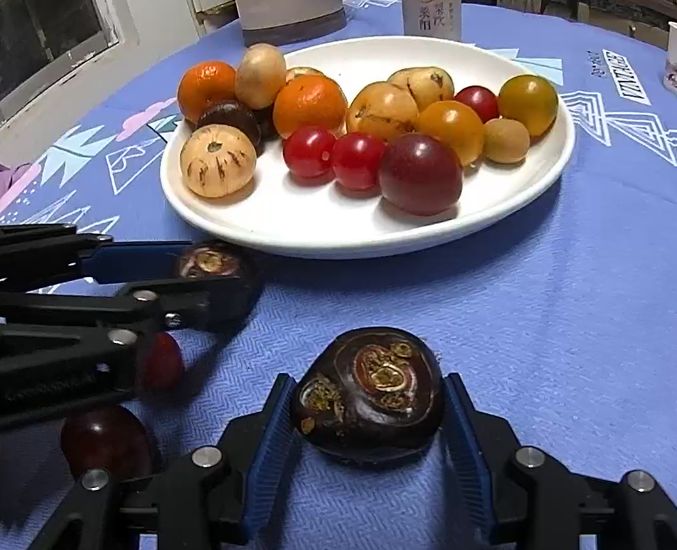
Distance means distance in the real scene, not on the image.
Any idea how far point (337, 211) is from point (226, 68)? around 13.4 cm
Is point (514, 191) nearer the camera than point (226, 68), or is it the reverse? point (514, 191)
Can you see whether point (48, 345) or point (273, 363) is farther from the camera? point (273, 363)
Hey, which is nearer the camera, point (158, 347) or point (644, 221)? point (158, 347)
